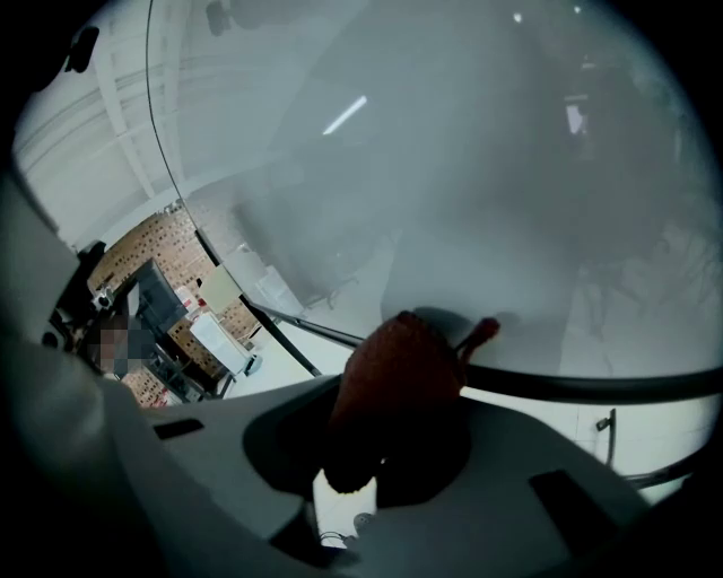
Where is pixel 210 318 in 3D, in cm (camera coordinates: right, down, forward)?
(-185.0, 39.3, 170.8)

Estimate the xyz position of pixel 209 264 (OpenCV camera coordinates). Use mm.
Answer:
(-2095, -316, 1923)

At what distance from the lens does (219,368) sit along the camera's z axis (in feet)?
6.503

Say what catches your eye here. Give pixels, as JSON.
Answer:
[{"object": "dark reddish-brown cloth", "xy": [395, 378]}]

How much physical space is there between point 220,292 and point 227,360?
83.50 inches

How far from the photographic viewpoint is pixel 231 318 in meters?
2.162

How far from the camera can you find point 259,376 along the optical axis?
1699mm

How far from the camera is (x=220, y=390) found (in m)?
1.754

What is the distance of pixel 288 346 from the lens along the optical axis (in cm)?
67.4

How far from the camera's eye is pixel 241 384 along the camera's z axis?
5.513ft

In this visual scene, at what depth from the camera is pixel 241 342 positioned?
2.249 meters

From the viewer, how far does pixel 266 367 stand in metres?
1.801
